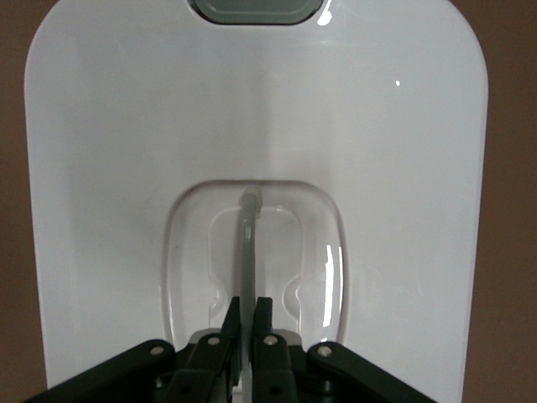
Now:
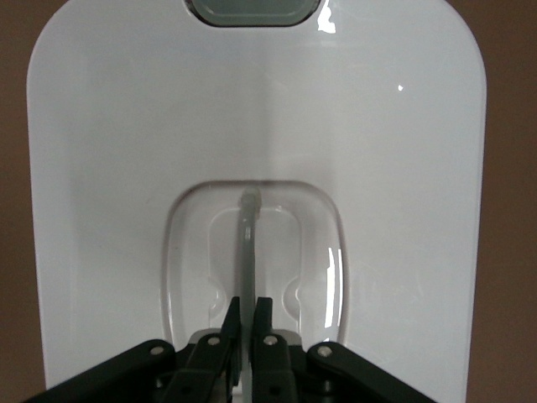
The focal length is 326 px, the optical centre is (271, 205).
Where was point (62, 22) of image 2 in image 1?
[61, 16]
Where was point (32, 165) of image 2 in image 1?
[30, 159]
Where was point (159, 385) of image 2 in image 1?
on the gripper
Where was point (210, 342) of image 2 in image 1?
on the gripper
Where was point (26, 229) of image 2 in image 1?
[25, 222]
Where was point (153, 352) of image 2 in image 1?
on the gripper
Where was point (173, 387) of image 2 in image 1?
on the gripper
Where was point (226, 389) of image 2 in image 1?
on the gripper
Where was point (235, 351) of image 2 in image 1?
on the gripper
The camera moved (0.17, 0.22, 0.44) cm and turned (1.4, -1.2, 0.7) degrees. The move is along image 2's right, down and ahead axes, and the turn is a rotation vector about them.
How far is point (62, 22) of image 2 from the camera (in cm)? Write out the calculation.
Match in image 1: (61, 16)
Lens distortion: small
Corrected for the turn = (61, 16) rotated by (-1.4, 1.2, -0.7) degrees = (71, 31)
Shift in x = 71 − 62 = 9 px, too small to triangulate
Depth by eye ≈ 15.6 cm
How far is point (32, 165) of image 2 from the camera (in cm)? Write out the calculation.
Match in image 1: (30, 159)
Lens distortion: small
Corrected for the turn = (30, 159) rotated by (-1.4, 1.2, -0.7) degrees = (41, 171)
Shift in x = 41 − 32 = 9 px, too small to triangulate
Depth by eye ≈ 16.7 cm
